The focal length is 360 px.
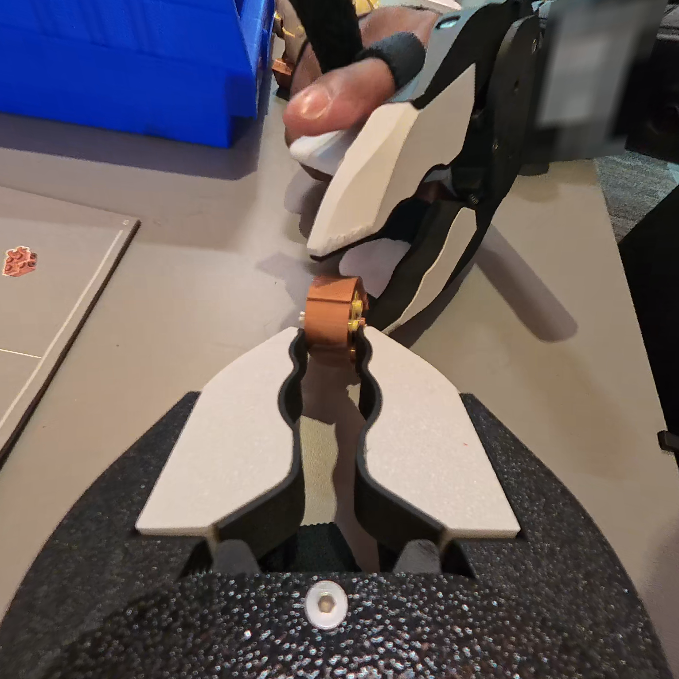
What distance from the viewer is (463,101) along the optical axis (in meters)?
0.141

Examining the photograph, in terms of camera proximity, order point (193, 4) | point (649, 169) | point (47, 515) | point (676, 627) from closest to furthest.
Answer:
point (47, 515), point (676, 627), point (193, 4), point (649, 169)

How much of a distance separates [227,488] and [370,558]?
0.105 meters

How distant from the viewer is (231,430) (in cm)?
8.0

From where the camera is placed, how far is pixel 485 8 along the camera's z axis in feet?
0.433

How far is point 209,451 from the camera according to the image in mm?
74

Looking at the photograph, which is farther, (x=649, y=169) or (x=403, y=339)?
(x=649, y=169)

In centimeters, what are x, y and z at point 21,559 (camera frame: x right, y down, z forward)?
(-11.6, 8.0, 12.2)

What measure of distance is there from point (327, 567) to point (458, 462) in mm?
99

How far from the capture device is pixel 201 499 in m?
0.065

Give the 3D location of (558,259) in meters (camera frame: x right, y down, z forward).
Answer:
(0.157, -0.056, 0.264)

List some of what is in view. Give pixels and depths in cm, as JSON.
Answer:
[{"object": "small brown brick assembly", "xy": [327, 314], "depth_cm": 12.6}, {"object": "grey table", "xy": [182, 286], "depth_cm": 19.4}]

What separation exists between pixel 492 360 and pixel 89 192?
0.256 metres

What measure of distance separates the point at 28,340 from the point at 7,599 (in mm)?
104

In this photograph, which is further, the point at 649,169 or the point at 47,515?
the point at 649,169

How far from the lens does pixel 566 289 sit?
25.0 centimetres

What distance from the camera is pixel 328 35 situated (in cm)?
14.0

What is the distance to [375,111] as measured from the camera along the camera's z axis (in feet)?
0.414
